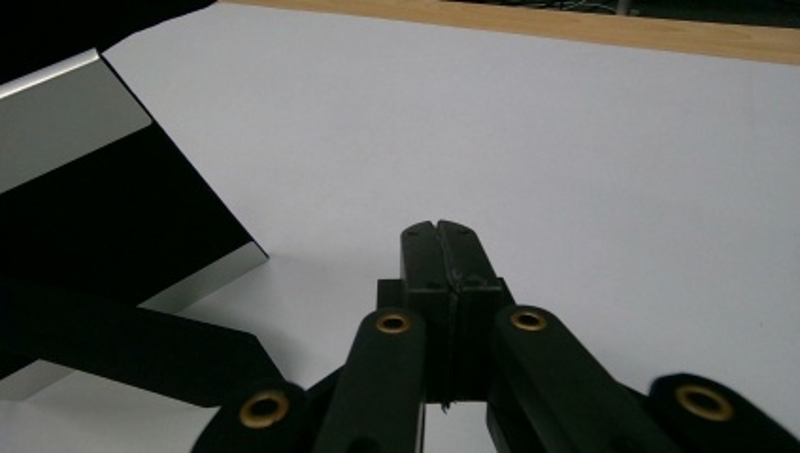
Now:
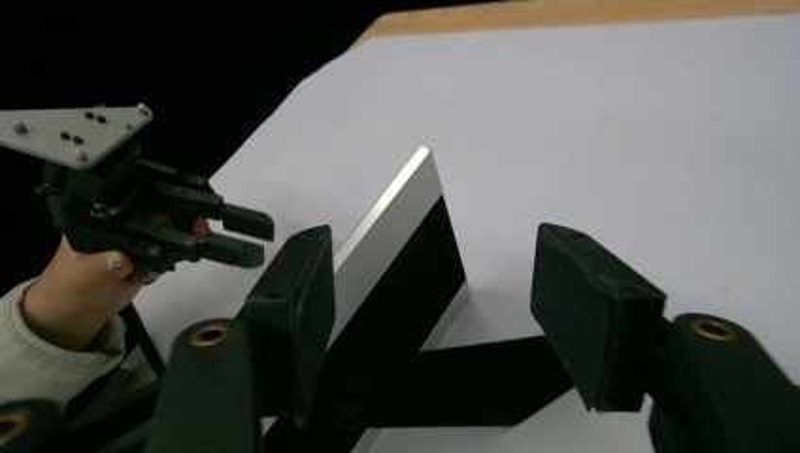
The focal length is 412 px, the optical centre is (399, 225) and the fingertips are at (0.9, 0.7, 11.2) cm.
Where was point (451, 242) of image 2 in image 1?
[205, 189]
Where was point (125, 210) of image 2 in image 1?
out of view
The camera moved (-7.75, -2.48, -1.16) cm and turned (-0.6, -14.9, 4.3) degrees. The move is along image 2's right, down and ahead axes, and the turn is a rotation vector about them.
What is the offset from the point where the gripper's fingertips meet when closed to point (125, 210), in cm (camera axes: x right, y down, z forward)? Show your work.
Match in image 1: out of view, so can't triangulate
Depth by eye ~ 27.9 cm
Right of the camera ~ -18.8 cm
Down from the camera ~ -1.1 cm
Offset = (right, down, depth) - fingertips = (-18.8, -1.1, 27.9) - (0.9, 0.7, 11.2) = (-19.7, -1.8, 16.7) cm
Between the fingers? no
